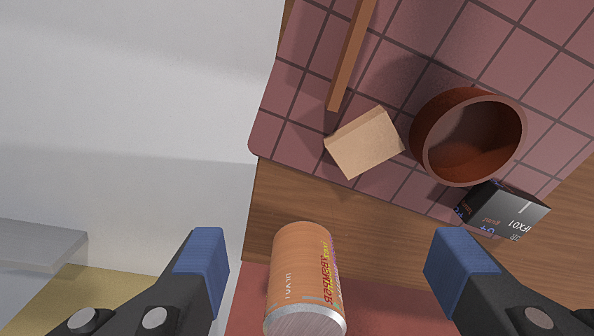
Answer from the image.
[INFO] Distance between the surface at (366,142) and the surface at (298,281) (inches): 5.4 inches
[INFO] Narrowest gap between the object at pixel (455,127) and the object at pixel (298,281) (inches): 4.9 inches
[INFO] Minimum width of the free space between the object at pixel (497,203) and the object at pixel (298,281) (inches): 5.5 inches
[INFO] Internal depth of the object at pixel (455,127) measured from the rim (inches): 1.1 inches
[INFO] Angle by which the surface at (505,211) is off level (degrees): 0°
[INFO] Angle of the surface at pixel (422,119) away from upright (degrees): 1°
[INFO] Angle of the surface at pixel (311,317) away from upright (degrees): 90°
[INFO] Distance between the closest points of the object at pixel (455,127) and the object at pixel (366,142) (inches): 0.4 inches
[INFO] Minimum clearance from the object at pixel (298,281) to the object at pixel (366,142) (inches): 3.0 inches
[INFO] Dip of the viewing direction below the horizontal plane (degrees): 61°
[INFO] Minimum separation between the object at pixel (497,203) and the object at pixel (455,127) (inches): 1.0 inches
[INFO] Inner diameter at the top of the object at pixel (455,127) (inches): 2.9 inches
